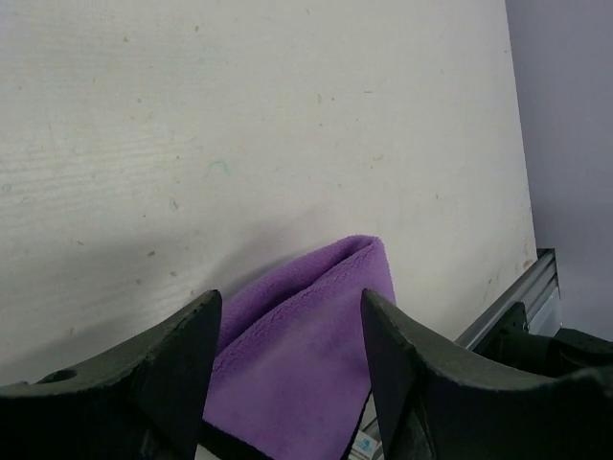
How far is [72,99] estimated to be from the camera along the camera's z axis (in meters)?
0.17

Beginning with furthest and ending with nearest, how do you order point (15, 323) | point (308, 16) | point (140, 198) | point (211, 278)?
point (308, 16) → point (211, 278) → point (140, 198) → point (15, 323)

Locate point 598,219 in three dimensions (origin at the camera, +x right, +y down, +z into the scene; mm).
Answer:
(473, -22, 612)

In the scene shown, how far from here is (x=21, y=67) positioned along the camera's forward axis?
0.526 feet

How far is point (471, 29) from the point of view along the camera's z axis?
1.590 ft

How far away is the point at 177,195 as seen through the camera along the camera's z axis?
0.676ft

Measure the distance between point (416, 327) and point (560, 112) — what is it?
66.4cm

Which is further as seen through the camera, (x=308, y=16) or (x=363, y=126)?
(x=363, y=126)

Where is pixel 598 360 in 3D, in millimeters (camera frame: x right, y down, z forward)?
(293, 131, 379)

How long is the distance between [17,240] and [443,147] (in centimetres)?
39.0

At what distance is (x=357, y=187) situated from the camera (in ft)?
1.02

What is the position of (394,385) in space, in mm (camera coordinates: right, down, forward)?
(22, 40, 99)

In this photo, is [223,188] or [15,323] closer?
[15,323]

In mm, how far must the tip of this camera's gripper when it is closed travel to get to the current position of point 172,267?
87

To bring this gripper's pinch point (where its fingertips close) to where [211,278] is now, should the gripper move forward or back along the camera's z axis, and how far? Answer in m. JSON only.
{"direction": "forward", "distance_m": 0.069}

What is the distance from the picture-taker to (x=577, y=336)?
41.8 cm

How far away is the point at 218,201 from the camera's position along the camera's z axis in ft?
0.73

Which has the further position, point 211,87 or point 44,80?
point 211,87

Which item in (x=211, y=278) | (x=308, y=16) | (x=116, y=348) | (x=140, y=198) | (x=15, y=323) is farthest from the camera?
(x=308, y=16)

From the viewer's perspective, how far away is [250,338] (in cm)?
20.9

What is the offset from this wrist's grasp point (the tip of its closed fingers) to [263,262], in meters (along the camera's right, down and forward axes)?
(-0.024, -0.006, 0.095)

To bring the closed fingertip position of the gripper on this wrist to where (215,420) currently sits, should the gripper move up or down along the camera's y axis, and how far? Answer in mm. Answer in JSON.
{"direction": "down", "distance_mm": 76}

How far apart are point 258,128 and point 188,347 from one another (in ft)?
0.56

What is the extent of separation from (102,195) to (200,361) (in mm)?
108

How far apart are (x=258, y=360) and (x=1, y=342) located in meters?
0.12

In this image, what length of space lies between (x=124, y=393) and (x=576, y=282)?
2.562ft

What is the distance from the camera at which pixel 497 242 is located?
51.2 centimetres
